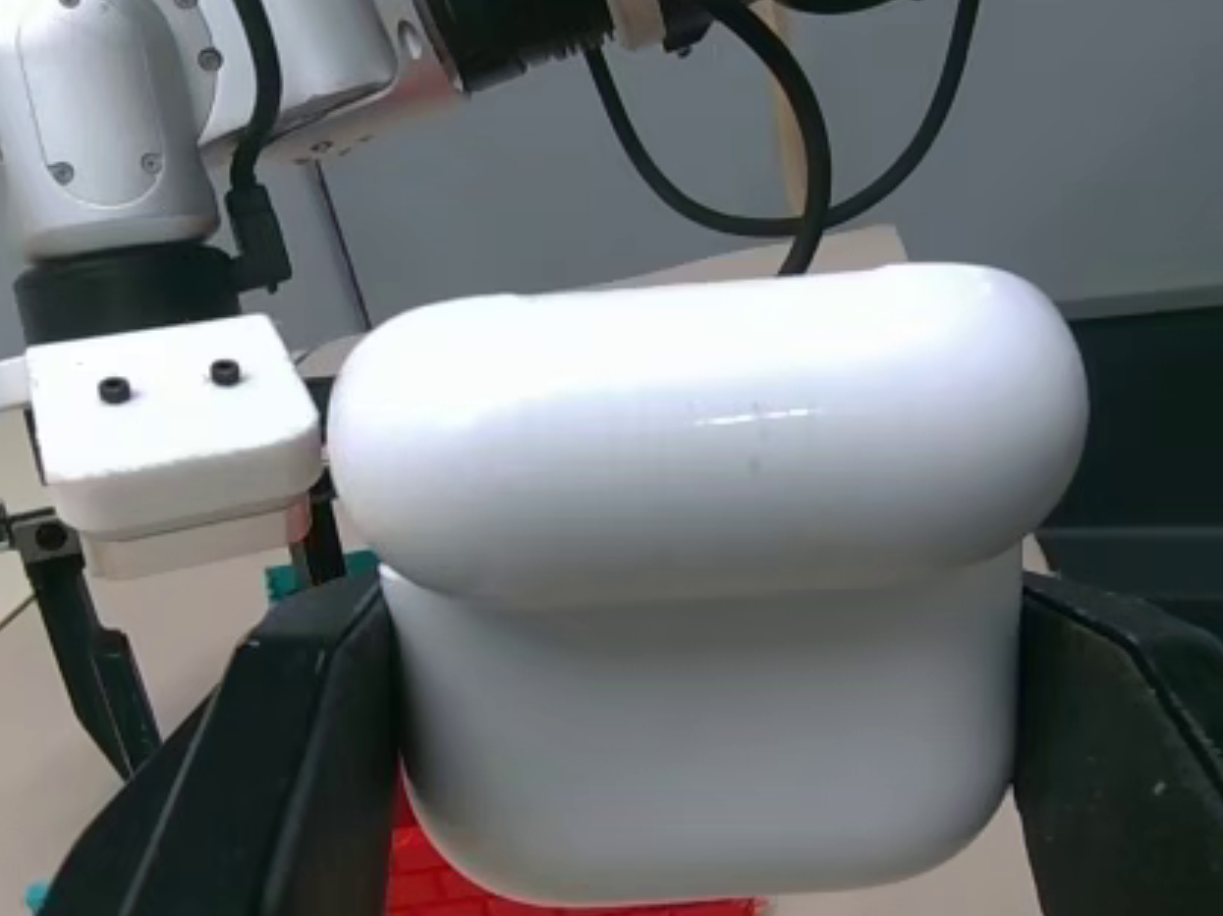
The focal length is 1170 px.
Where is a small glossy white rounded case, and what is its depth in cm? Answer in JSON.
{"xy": [691, 528], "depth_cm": 7.6}
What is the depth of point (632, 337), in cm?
7.7
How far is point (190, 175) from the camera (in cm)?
26.8
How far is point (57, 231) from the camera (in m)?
0.252
